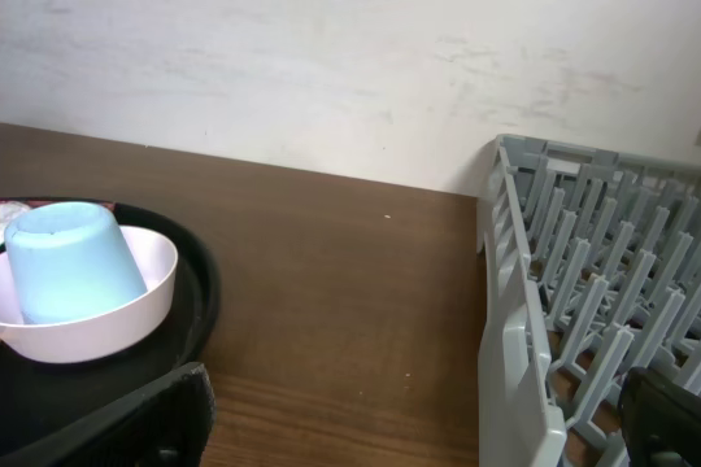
Distance from the fingertips to the blue cup seen at x=78, y=279: 26.3 cm.
The gripper's remaining advance to be level with the white bowl seen at x=83, y=339 is 13.7 cm.
For alignment with the white bowl seen at x=83, y=339, the direction of travel is left.
